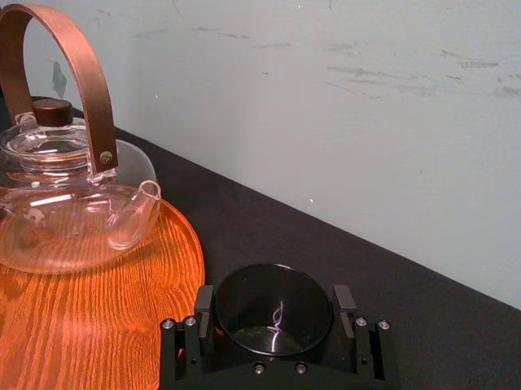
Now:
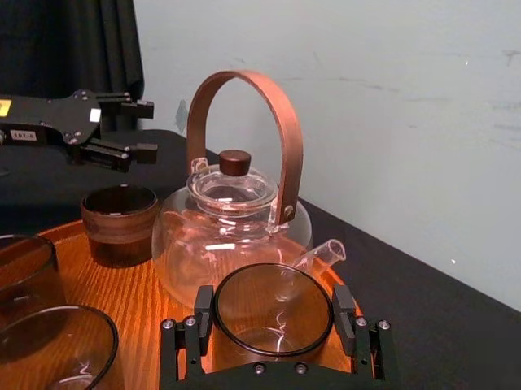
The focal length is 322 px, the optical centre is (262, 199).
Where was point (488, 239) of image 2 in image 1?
[334, 176]
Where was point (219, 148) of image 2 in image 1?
hidden
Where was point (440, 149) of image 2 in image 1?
[288, 94]
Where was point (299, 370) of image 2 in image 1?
on the gripper
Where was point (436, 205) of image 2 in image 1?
[292, 149]
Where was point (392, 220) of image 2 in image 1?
[261, 169]
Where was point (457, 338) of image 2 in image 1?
[299, 265]
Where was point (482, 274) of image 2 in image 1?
[333, 209]
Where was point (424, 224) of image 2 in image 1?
[286, 169]
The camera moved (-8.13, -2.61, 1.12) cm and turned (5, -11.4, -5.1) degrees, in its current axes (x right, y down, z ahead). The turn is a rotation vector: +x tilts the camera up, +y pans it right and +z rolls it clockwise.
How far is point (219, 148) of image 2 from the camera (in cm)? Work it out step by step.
Same point in image 1: hidden, so can't triangulate
Depth ≈ 69.1 cm
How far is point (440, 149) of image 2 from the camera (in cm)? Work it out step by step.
Same point in image 1: (288, 94)
Lens distortion: small
Corrected for the turn = (288, 94) rotated by (-5, 11.4, 5.1) degrees = (361, 127)
Disparity in x = 361 − 440 = -79 px
Pixels from centre = 361 − 262 = 99 px
Depth = (focal length × move right − pixels from centre × move ahead) / disparity = (322 × (-8.13) − 99 × 1.12) / (-79) = (-2617.86 − 110.88) / (-79) = -2728.74 / (-79) = 34.5 cm
